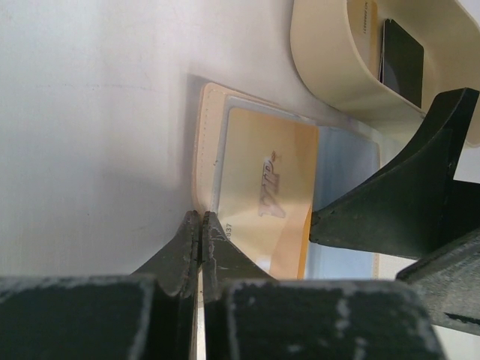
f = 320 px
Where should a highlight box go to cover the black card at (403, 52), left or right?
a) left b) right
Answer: b
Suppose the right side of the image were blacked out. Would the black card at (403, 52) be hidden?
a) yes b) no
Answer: a
